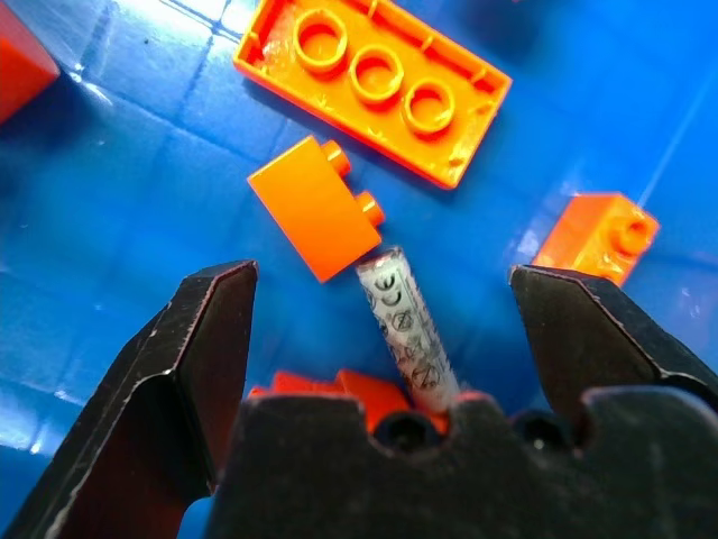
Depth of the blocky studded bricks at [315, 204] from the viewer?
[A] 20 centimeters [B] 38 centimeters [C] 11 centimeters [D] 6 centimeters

[C] 11 centimeters

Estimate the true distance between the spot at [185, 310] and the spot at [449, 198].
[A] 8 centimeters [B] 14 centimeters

[A] 8 centimeters

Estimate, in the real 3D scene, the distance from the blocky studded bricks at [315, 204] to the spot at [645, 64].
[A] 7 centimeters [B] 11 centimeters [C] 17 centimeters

[B] 11 centimeters

